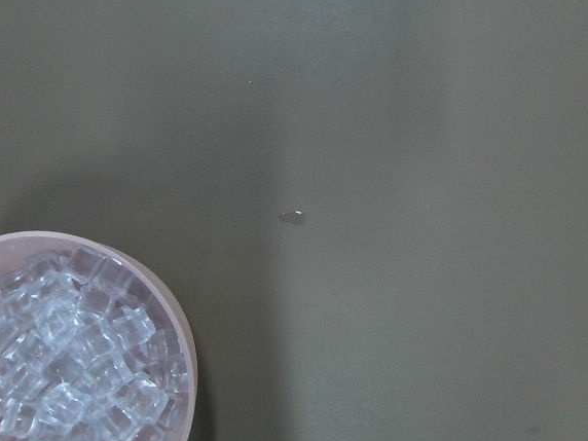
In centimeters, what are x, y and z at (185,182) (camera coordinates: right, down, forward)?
(-8.9, -3.1, 39.1)

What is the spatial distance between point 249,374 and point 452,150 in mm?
245

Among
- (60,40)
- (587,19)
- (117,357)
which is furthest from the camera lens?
(60,40)

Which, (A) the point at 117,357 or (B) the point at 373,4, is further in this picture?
(B) the point at 373,4

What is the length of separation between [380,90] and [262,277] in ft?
0.584

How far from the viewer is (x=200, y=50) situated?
389mm

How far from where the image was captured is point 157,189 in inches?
15.46

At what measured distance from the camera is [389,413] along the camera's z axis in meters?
0.385

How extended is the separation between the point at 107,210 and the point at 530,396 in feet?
1.232

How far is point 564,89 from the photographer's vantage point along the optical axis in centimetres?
37.2

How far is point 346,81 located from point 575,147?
18.7 centimetres

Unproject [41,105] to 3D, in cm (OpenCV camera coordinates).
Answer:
(-21.1, -9.6, 39.7)

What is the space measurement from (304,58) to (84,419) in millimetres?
318

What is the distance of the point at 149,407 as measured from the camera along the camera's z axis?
1.119 ft

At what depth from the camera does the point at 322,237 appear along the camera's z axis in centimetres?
38.6

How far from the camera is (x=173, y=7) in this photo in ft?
1.278

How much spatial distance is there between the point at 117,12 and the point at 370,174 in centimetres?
24.7

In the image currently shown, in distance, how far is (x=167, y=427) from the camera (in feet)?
1.122

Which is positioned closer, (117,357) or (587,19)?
(117,357)

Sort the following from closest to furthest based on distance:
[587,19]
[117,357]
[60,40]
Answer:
1. [117,357]
2. [587,19]
3. [60,40]

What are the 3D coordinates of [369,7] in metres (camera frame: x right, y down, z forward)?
(0.061, -0.171, 0.380)

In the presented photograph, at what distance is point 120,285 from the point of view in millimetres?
336
